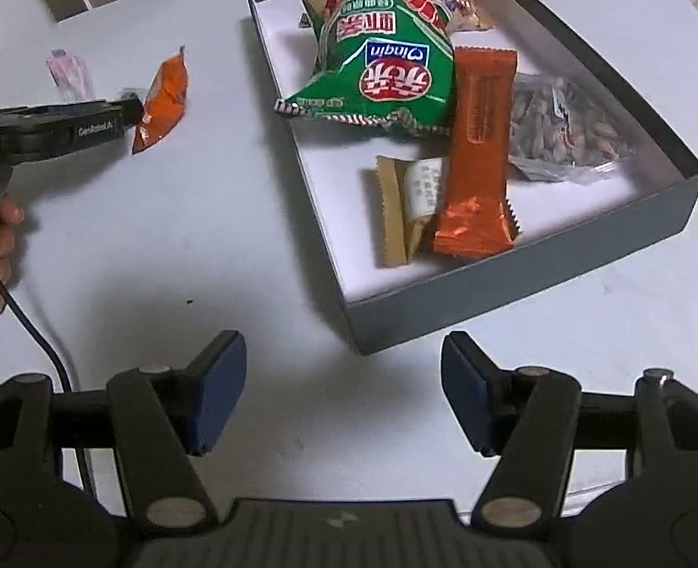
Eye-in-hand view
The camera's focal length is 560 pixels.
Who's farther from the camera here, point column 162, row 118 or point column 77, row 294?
point column 162, row 118
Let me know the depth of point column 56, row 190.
0.369 m
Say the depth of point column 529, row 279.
0.238 m
